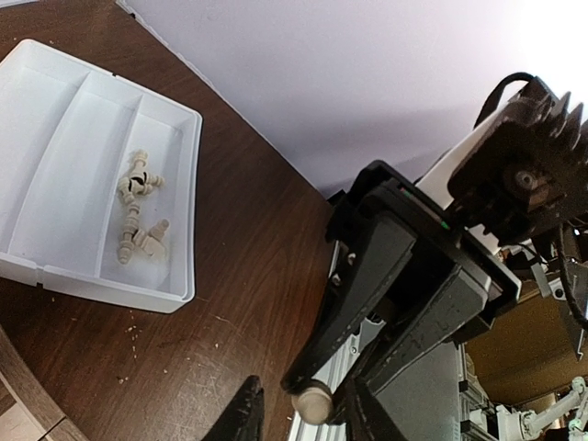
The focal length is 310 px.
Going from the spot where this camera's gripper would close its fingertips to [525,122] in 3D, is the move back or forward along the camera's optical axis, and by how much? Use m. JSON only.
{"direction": "back", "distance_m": 0.033}

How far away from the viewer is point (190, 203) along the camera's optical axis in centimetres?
31.6

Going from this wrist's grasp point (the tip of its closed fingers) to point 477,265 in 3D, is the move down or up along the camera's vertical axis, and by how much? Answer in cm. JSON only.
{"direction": "up", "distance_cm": 3.7}

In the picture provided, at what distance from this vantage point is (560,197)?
0.213 feet

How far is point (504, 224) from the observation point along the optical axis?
0.089 metres

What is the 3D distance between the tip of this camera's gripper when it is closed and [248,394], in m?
0.023

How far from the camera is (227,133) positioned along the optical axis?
19.24 inches

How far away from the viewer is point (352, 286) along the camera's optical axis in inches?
4.44

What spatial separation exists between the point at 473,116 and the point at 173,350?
2.025ft

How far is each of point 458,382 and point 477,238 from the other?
713 mm

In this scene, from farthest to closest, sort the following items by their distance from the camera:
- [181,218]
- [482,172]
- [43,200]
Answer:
1. [181,218]
2. [43,200]
3. [482,172]

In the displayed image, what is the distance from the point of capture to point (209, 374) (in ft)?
0.897

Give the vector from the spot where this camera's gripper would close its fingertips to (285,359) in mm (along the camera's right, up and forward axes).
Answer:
(-22, -103, 256)

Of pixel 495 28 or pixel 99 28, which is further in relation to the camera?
pixel 495 28

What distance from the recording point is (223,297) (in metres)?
0.334

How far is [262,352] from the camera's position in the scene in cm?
33.2

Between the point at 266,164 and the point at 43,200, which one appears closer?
the point at 43,200

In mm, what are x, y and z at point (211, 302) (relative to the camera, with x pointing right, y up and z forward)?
(-98, -79, 319)

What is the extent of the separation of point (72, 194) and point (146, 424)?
22.7 centimetres

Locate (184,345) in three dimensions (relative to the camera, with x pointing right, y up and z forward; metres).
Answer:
(-0.115, -0.113, 0.271)

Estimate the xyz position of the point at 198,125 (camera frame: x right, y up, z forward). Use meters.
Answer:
(-0.140, 0.141, 0.388)

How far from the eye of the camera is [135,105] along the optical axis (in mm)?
348

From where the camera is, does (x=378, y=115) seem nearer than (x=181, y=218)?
No

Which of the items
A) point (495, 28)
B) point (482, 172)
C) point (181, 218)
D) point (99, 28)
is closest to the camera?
point (482, 172)

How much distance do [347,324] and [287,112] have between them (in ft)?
1.821

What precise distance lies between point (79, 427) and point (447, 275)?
0.896 ft

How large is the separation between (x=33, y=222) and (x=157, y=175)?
0.524 ft
